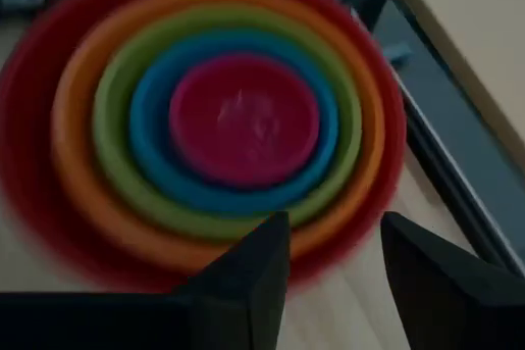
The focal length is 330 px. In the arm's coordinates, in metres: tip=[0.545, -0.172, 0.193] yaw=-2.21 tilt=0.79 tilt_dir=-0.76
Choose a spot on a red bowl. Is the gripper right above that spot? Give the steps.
Red bowl: at (18, 126)
Where the gripper would land: (299, 265)
Offset right in the picture: about -0.171 m
Offset up in the picture: about 0.075 m
Picture right, in the arm's axes = (cos(yaw), sin(yaw)) = (cos(-2.21), sin(-2.21)) = (-0.597, -0.803)
Picture up, in the arm's axes = (-sin(yaw), cos(yaw)) = (0.803, -0.597)
Move = offset right * picture right + offset up * picture up = -0.171 * (-0.597, -0.803) + 0.075 * (0.803, -0.597) = (0.162, 0.093) m
Target = tip + move = (0.545, -0.172) + (0.162, 0.093) = (0.707, -0.079) m
Distance to move = sqrt(0.162^2 + 0.093^2) = 0.187 m
Lined up (within 0.02 m)? 0.187 >= 0.02, so no
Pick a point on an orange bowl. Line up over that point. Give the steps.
Orange bowl: at (72, 126)
Where the gripper would land: (299, 265)
Offset right in the picture: about -0.148 m
Offset up in the picture: about 0.082 m
Picture right, in the arm's axes = (cos(yaw), sin(yaw)) = (cos(-2.21), sin(-2.21)) = (-0.597, -0.803)
Picture up, in the arm's axes = (-sin(yaw), cos(yaw)) = (0.803, -0.597)
Move = offset right * picture right + offset up * picture up = -0.148 * (-0.597, -0.803) + 0.082 * (0.803, -0.597) = (0.154, 0.070) m
Target = tip + move = (0.545, -0.172) + (0.154, 0.070) = (0.699, -0.102) m
Distance to move = sqrt(0.154^2 + 0.070^2) = 0.169 m
Lined up before moving (within 0.02 m)? 0.169 >= 0.02, so no
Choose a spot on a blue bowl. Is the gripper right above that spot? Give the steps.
Blue bowl: at (150, 115)
Where the gripper would land: (299, 265)
Offset right in the picture: about -0.110 m
Offset up in the picture: about 0.105 m
Picture right, in the arm's axes = (cos(yaw), sin(yaw)) = (cos(-2.21), sin(-2.21)) = (-0.597, -0.803)
Picture up, in the arm's axes = (-sin(yaw), cos(yaw)) = (0.803, -0.597)
Move = offset right * picture right + offset up * picture up = -0.110 * (-0.597, -0.803) + 0.105 * (0.803, -0.597) = (0.150, 0.026) m
Target = tip + move = (0.545, -0.172) + (0.150, 0.026) = (0.695, -0.146) m
Distance to move = sqrt(0.150^2 + 0.026^2) = 0.152 m
Lined up (within 0.02 m)? 0.152 >= 0.02, so no
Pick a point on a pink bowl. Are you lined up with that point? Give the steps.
Pink bowl: at (243, 120)
Where the gripper would land: (299, 265)
Offset right in the picture: about -0.044 m
Offset up in the picture: about 0.116 m
Picture right, in the arm's axes = (cos(yaw), sin(yaw)) = (cos(-2.21), sin(-2.21)) = (-0.597, -0.803)
Picture up, in the arm's axes = (-sin(yaw), cos(yaw)) = (0.803, -0.597)
Move = offset right * picture right + offset up * picture up = -0.044 * (-0.597, -0.803) + 0.116 * (0.803, -0.597) = (0.119, -0.034) m
Target = tip + move = (0.545, -0.172) + (0.119, -0.034) = (0.664, -0.206) m
Distance to move = sqrt(0.119^2 + (-0.034)^2) = 0.124 m
Lined up (within 0.02 m)? 0.124 >= 0.02, so no
